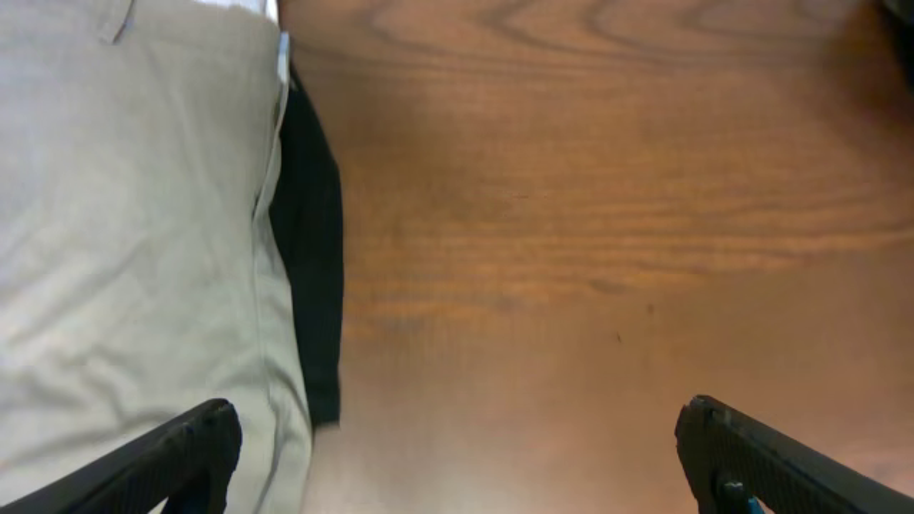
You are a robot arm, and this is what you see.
Looking at the picture, what's the actual width of the black garment at x=306, y=209? Answer in a sentence.
The width across the black garment at x=306, y=209 works out to 4.1 centimeters.
How far is the black garment at x=306, y=209 from me, looking through this camera? Answer in a sentence.
The camera depth at the black garment at x=306, y=209 is 32.2 centimeters.
